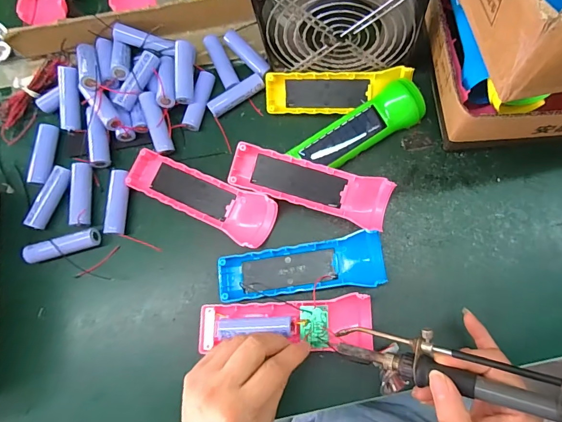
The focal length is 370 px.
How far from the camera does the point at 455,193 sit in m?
0.359

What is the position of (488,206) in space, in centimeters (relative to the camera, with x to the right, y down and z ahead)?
(21.4, -0.5, 35.1)

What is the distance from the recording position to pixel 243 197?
38.5 centimetres

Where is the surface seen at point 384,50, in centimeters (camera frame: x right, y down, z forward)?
(10.3, -15.8, 34.5)

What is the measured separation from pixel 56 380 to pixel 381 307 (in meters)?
0.314

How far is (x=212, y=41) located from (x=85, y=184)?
0.206m

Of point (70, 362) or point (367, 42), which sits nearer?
point (367, 42)

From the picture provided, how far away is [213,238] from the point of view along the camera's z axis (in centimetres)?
39.4

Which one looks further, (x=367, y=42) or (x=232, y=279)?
(x=232, y=279)

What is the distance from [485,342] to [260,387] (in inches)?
7.34

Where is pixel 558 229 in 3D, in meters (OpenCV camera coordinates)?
(0.280, 0.019, 0.335)

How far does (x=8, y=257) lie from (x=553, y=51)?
1.631ft

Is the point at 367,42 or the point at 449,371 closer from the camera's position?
the point at 449,371

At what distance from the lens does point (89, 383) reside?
1.257 feet

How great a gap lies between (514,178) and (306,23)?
0.259 m

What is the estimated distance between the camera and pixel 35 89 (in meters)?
0.452

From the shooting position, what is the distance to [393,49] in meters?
0.343

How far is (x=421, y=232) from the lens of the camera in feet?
1.176

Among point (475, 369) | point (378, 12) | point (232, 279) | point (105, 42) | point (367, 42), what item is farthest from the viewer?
point (105, 42)

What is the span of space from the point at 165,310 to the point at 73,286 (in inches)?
3.90

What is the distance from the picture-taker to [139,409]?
1.209 ft

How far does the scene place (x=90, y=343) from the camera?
393 mm

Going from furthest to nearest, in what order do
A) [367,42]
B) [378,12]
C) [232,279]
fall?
[232,279]
[367,42]
[378,12]
